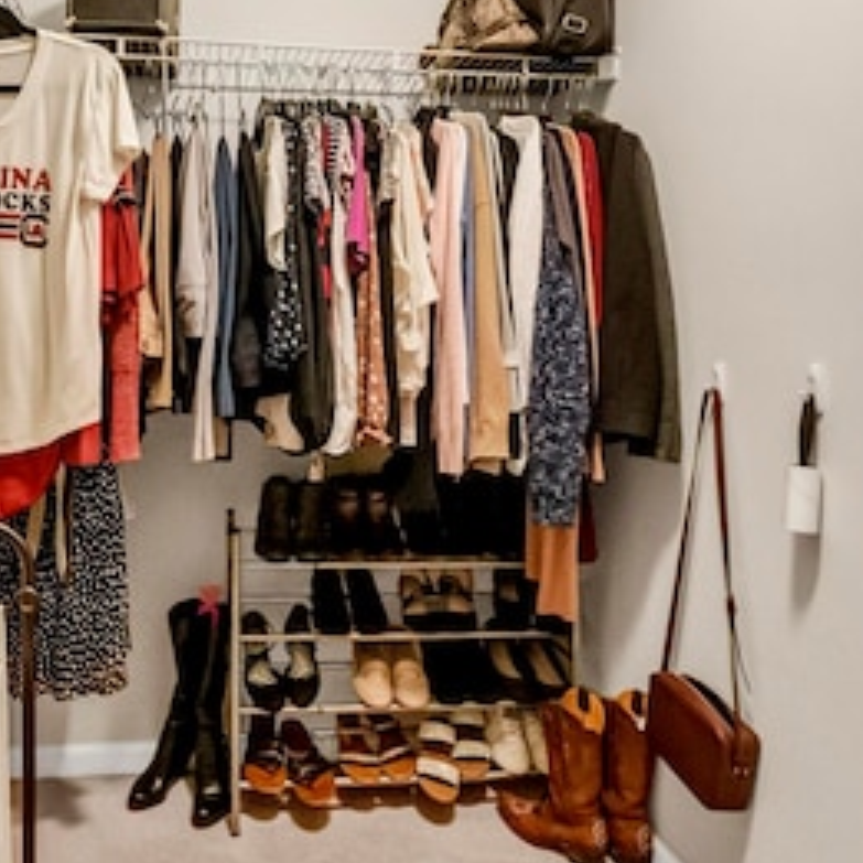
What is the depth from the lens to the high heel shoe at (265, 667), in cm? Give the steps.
Edges: (249, 611), (271, 712)
Actual size parallel to the image plane ≈ 25.9 cm
Size in pixels = √((271 − 249)² + (712 − 611)²) = 103 px
Focal length ≈ 860 px
Distance = focal length × actual size / size in pixels = 860 × 25.9 / 103 = 216.3 cm
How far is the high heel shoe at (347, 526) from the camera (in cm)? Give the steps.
Edges: (347, 485), (348, 558)
Actual size parallel to the image plane ≈ 19.0 cm
Size in pixels = √((348 − 347)² + (558 − 485)²) = 73 px
Distance = focal length × actual size / size in pixels = 860 × 19.0 / 73 = 223.8 cm
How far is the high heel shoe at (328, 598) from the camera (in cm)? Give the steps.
Edges: (324, 569), (333, 635)
Actual size parallel to the image plane ≈ 18.0 cm
Size in pixels = √((333 − 324)² + (635 − 569)²) = 67 px
Distance = focal length × actual size / size in pixels = 860 × 18.0 / 67 = 231.0 cm
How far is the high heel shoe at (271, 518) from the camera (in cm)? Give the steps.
Edges: (276, 474), (272, 561)
Actual size parallel to the image plane ≈ 22.5 cm
Size in pixels = √((276 − 272)² + (561 − 474)²) = 87 px
Distance = focal length × actual size / size in pixels = 860 × 22.5 / 87 = 222.4 cm
